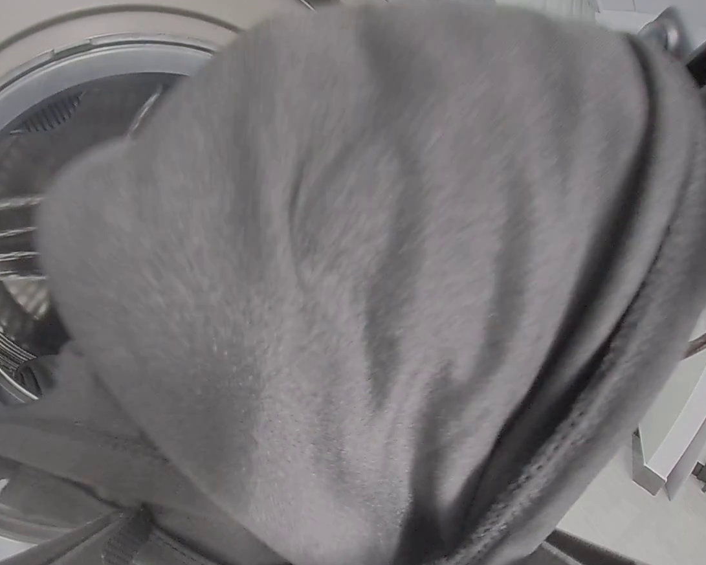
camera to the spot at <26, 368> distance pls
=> 0.273 m
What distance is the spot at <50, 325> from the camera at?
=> 0.370 m
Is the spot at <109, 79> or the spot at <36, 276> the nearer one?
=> the spot at <109, 79>
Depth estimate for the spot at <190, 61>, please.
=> 0.152 m
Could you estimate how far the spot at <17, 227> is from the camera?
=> 0.292 m
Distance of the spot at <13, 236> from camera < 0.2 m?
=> no
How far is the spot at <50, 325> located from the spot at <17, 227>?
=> 0.162 m
